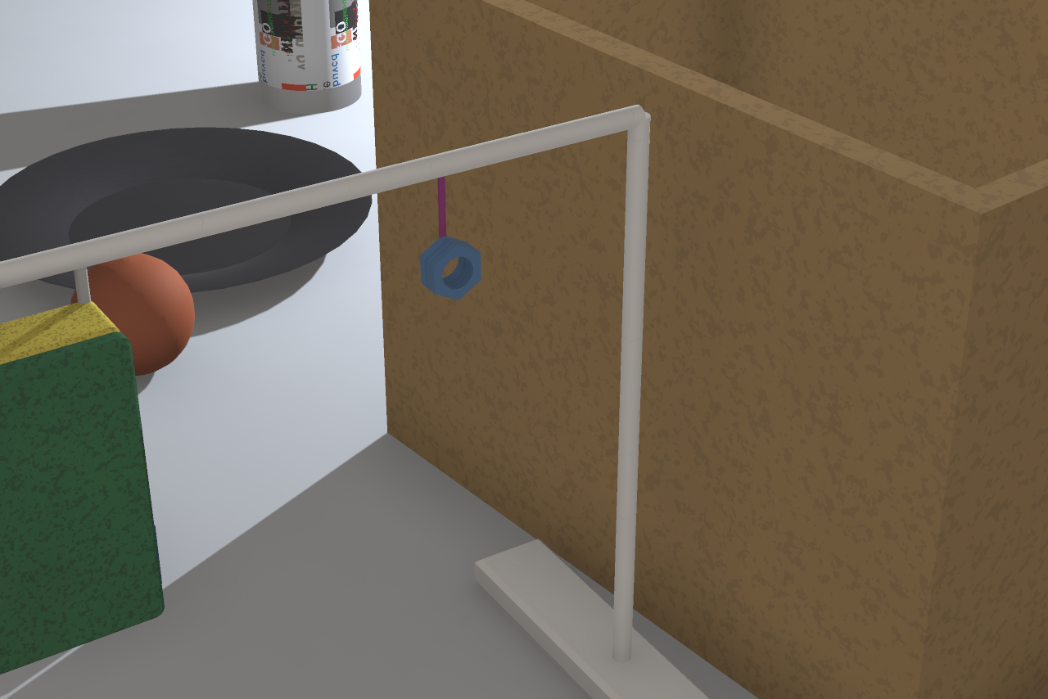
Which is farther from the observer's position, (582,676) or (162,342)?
(162,342)

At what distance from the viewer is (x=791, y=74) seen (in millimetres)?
842

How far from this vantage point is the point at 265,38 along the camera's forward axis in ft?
3.75

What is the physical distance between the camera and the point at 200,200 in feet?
3.42

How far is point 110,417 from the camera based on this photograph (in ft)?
1.64

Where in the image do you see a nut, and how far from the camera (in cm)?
(459, 276), 56.9 cm

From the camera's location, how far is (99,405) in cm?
49.5

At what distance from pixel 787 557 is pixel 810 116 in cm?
26.2

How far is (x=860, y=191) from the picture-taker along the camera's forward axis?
1.857 feet

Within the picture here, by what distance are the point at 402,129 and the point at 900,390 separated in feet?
0.85

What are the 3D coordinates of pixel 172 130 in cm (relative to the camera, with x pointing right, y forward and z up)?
(-20.3, 109.4, 12.6)

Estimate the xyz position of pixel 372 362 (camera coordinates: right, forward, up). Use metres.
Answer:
(-0.072, 0.897, -0.006)

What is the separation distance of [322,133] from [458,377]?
39.0 cm

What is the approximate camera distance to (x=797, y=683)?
666 mm

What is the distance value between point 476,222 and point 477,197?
0.43 inches

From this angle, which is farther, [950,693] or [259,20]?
[259,20]

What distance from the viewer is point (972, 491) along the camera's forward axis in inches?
23.17

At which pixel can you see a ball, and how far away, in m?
(144, 307), 0.853 m

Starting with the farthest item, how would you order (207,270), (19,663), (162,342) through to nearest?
(207,270), (162,342), (19,663)
